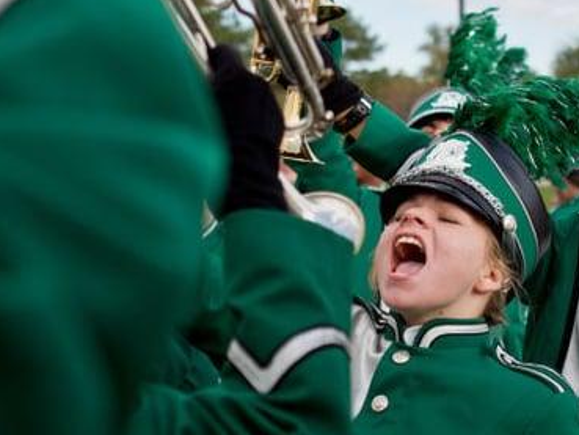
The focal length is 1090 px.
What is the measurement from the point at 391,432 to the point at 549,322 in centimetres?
91

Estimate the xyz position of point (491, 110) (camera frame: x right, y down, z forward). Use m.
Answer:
(0.53, -0.28, 2.83)

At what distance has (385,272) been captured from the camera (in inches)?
102

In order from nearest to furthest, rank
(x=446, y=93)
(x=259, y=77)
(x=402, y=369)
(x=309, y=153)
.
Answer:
(x=259, y=77), (x=309, y=153), (x=402, y=369), (x=446, y=93)

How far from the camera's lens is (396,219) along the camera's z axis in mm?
2737

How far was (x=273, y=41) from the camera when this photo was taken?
1.38 m

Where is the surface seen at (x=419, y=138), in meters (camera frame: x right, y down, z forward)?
(0.38, -0.23, 3.15)

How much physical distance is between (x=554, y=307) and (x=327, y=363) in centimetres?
196

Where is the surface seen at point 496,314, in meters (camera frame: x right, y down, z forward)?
(0.51, 0.24, 2.67)

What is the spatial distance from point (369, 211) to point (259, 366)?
10.1 feet

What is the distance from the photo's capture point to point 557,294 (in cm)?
310

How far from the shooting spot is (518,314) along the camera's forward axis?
148 inches

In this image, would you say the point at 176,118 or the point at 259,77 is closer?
the point at 176,118

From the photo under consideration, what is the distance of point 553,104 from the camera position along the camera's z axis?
2.89m

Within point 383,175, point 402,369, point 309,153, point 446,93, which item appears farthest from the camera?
point 446,93

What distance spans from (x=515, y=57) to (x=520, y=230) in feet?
3.35

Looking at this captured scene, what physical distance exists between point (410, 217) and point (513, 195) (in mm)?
265

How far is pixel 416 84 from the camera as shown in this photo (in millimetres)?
44414

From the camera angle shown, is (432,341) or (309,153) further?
(432,341)

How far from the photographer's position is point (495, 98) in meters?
2.86

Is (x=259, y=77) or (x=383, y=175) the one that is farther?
(x=383, y=175)

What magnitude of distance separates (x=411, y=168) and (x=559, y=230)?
0.72 m

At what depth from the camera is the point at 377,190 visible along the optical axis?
4.81 meters
